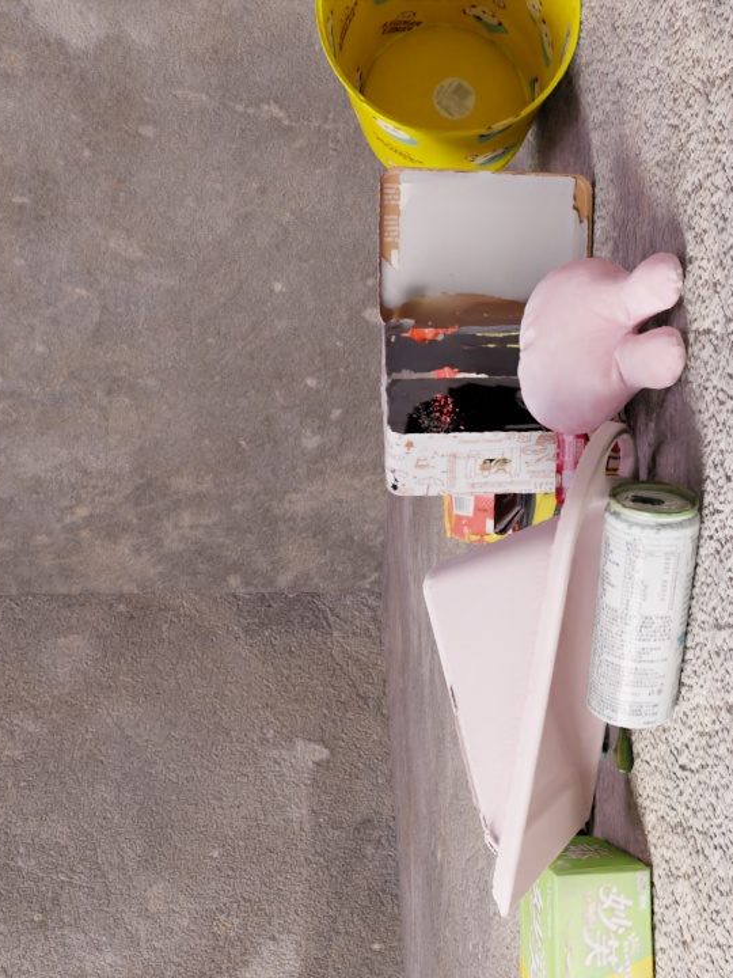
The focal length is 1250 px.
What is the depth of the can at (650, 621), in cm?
76.8
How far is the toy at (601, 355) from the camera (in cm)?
83.4
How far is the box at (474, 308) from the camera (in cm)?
101.6
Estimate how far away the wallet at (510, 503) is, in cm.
114.1
